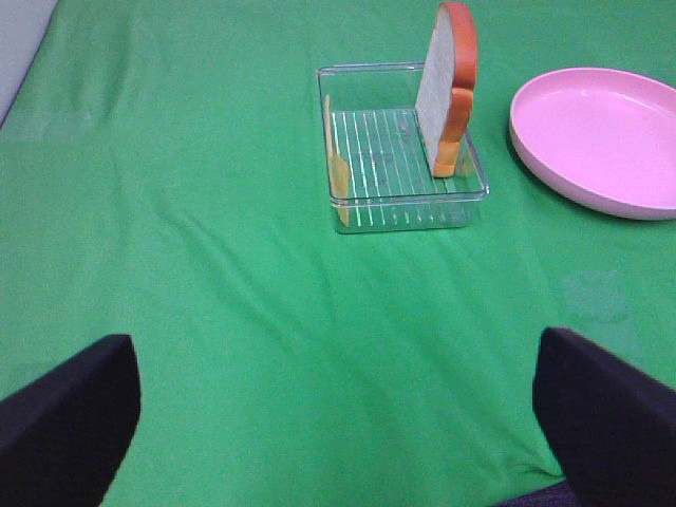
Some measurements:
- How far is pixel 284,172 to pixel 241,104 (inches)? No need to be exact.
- 5 inches
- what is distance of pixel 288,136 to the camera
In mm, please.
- 540 millimeters
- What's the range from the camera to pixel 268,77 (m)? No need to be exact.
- 0.60 meters
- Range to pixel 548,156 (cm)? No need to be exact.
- 52 centimeters
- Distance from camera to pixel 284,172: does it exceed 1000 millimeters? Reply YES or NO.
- NO
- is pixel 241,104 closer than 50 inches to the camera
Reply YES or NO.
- YES
